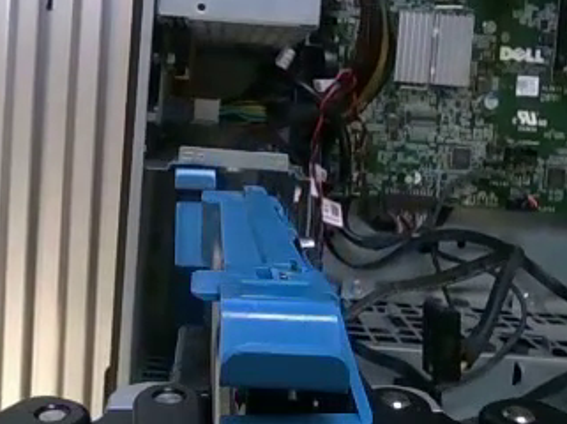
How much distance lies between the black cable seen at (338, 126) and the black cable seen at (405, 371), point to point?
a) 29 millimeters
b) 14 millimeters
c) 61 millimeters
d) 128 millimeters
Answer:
d
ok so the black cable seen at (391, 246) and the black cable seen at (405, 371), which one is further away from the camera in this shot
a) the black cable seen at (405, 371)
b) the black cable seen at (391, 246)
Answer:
b
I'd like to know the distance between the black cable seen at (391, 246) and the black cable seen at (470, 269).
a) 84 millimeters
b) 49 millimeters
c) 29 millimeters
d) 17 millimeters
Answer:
b
